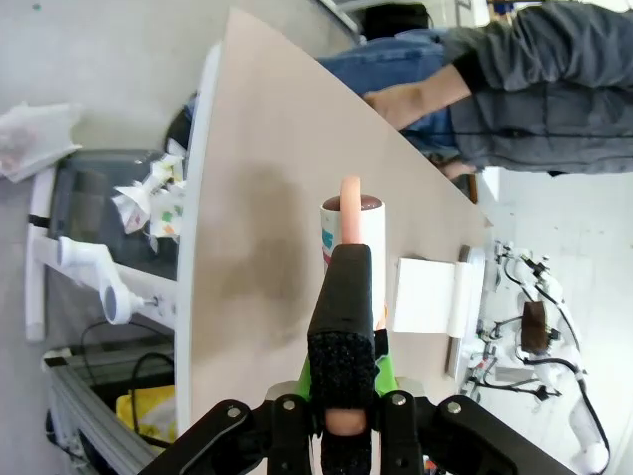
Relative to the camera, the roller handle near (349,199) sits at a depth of 18.0 cm.
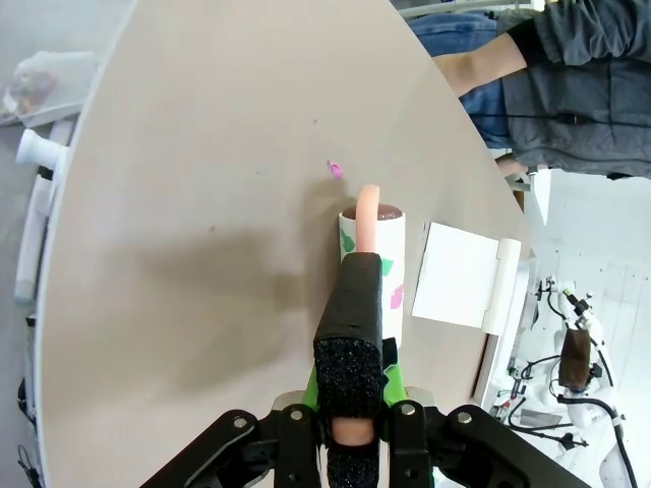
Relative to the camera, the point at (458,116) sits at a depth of 41.2 cm.
